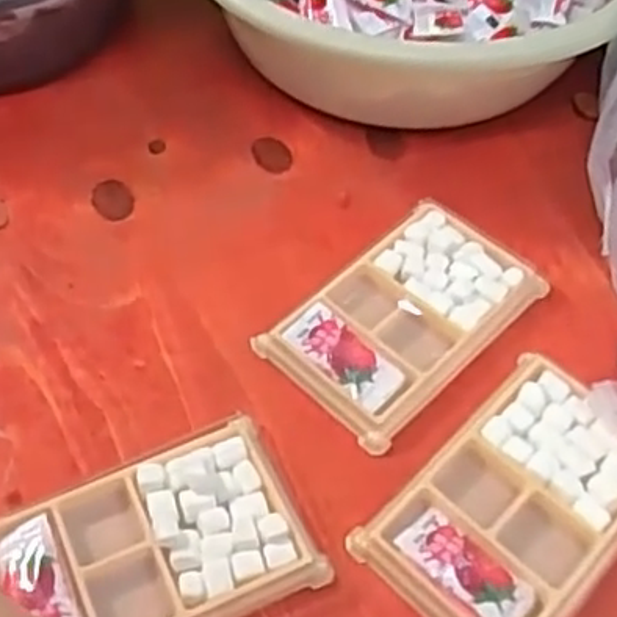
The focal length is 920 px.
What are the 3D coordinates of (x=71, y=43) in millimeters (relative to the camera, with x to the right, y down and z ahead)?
(-146, -164, 543)

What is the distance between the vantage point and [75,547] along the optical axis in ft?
1.331

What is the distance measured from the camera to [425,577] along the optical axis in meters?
0.408

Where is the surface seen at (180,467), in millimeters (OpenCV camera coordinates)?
(-57, 69, 419)

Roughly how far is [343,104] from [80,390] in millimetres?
230

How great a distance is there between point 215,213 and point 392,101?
0.390 feet

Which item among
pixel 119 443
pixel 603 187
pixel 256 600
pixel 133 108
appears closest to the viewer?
pixel 256 600

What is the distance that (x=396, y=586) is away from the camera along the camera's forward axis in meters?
0.413

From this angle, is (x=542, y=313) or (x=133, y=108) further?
(x=133, y=108)

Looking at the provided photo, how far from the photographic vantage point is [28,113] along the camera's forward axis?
0.565 metres

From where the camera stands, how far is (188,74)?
1.936ft

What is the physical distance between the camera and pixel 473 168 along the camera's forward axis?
0.561 meters

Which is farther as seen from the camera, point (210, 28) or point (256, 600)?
point (210, 28)

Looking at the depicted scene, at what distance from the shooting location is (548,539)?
0.435 meters

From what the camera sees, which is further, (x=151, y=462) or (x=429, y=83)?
(x=429, y=83)

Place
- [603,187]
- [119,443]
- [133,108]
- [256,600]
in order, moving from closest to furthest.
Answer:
[256,600], [119,443], [603,187], [133,108]

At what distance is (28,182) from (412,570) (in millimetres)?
296

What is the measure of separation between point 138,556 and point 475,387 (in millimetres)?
179

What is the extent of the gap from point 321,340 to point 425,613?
0.127 m

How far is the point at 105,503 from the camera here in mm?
416

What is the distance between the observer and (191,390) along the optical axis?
0.459 metres

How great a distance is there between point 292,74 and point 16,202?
0.179m

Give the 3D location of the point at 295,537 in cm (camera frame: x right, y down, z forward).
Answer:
(-0.8, 9.4, 40.8)
